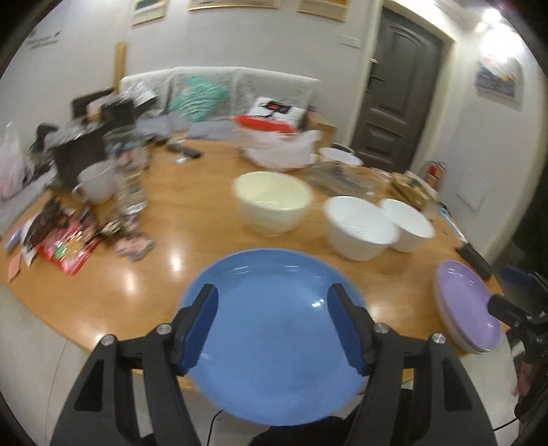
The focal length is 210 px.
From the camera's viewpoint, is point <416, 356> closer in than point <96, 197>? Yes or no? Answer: Yes.
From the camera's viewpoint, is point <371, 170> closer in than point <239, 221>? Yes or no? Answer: No.
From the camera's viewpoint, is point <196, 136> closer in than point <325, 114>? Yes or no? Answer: Yes.
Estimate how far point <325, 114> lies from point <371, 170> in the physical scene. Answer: 121.6 centimeters.
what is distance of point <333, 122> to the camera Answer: 164.3 centimeters.
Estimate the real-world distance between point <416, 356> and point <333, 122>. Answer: 194.9 centimeters.
